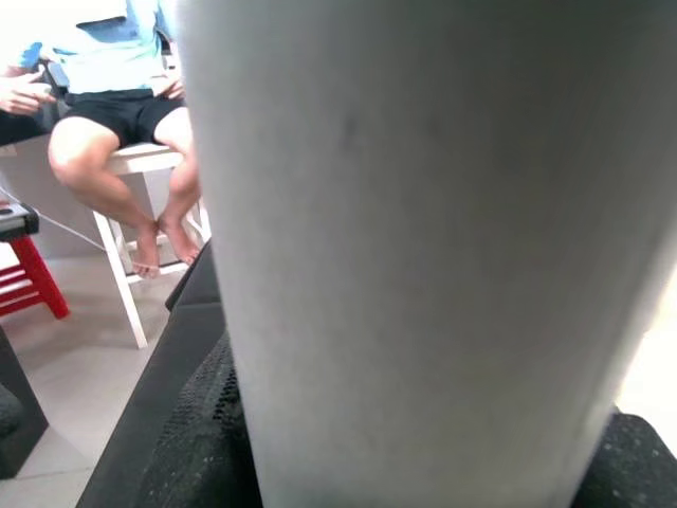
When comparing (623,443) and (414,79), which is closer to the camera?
(414,79)

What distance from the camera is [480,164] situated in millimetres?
44

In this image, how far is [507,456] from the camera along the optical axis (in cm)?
6.0

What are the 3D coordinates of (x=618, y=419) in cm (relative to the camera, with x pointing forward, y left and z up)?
(6.6, -4.3, -2.7)

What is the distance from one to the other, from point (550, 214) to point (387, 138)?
19mm

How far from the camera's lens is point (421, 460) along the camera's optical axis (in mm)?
61

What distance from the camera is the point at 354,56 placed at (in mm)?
42

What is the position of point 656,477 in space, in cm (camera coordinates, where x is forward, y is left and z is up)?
(6.1, -4.5, -3.3)

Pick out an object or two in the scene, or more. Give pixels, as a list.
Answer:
- person (123, 101)

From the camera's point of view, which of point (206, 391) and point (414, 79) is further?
point (206, 391)

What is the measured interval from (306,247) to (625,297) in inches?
1.55

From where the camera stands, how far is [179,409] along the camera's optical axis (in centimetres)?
6.3

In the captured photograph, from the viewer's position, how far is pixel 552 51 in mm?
40

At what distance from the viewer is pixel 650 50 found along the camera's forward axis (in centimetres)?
4.0

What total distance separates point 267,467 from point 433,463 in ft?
0.078

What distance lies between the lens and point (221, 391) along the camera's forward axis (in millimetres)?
66

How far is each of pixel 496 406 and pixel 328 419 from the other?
0.023 m
